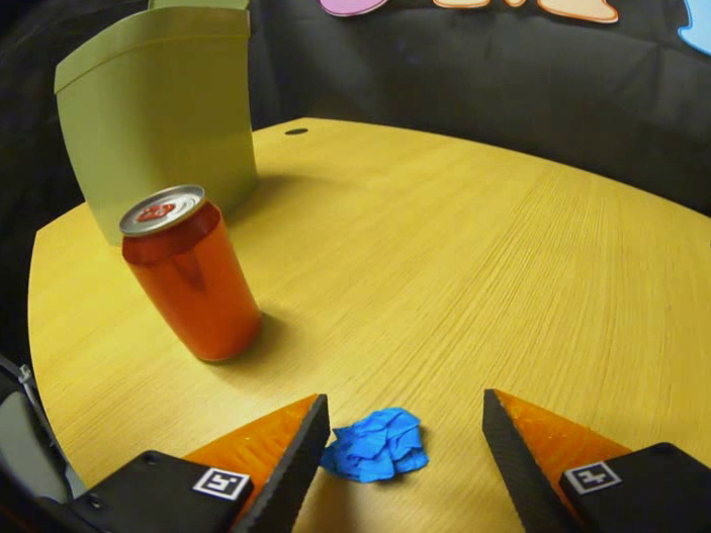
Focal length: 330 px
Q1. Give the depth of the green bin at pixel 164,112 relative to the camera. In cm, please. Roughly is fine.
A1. approximately 24 cm

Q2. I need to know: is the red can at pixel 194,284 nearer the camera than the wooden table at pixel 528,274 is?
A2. yes

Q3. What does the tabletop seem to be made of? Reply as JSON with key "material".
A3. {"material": "wood or wood laminate"}

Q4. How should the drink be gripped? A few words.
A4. Gently around its sides, kept upright

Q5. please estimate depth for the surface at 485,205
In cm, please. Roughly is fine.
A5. approximately 38 cm

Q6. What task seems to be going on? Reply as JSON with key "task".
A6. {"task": "picking up the crumpled blue item"}

